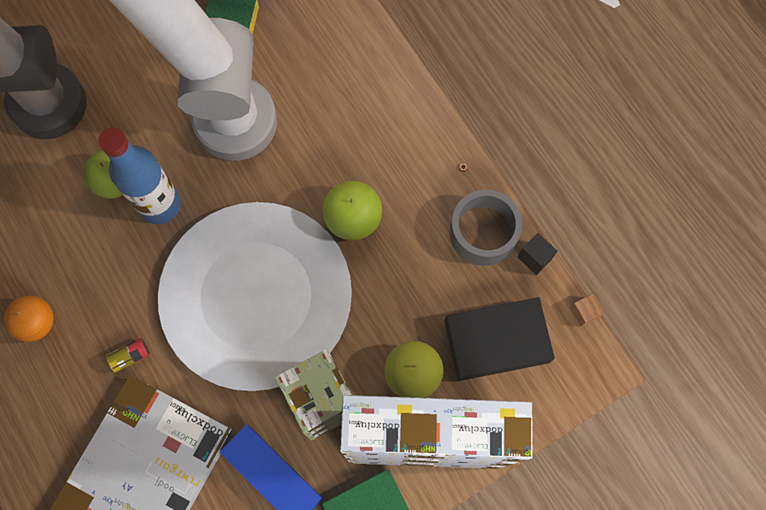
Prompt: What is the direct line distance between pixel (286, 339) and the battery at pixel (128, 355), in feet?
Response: 0.7 ft.

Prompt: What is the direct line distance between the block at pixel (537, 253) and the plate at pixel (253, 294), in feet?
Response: 1.3 ft.

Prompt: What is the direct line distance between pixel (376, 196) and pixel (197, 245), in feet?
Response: 0.8 ft.

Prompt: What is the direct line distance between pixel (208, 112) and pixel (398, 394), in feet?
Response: 1.4 ft.

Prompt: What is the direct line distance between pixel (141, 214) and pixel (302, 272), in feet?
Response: 0.8 ft.

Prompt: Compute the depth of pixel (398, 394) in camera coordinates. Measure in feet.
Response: 3.8 ft.

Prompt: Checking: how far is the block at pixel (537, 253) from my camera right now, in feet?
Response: 3.9 ft.

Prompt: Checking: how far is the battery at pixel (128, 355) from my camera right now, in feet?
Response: 3.9 ft.

